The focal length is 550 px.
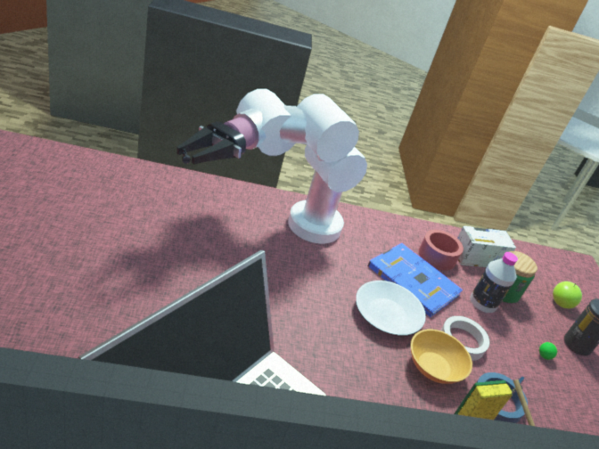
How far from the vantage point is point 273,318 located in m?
1.081

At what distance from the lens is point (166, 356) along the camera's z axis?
2.608ft

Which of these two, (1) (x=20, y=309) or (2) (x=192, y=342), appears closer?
(2) (x=192, y=342)

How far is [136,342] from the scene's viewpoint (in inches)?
29.43

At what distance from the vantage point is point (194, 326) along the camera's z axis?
827mm

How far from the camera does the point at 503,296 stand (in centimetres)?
121.4

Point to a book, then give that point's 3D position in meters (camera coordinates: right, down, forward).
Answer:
(415, 278), at (0.265, 0.123, 1.252)

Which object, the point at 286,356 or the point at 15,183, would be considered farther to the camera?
the point at 15,183

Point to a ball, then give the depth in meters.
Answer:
[547,351], 1.143 meters

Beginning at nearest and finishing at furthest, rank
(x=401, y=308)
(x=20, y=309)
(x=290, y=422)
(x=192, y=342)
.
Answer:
(x=290, y=422)
(x=192, y=342)
(x=20, y=309)
(x=401, y=308)

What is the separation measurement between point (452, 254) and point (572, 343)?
32.7 cm

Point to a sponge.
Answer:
(485,400)

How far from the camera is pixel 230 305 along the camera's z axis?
0.880 metres

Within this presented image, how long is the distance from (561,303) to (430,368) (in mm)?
452

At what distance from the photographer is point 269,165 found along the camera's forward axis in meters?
2.282

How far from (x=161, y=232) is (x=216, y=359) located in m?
0.408

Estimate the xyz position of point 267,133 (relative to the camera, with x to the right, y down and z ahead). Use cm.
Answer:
(-6.4, -18.6, 113.5)

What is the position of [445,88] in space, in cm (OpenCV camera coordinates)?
(68.2, -63.7, 256.0)

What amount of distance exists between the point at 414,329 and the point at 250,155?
131.5cm

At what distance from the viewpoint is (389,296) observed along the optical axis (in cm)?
119.7
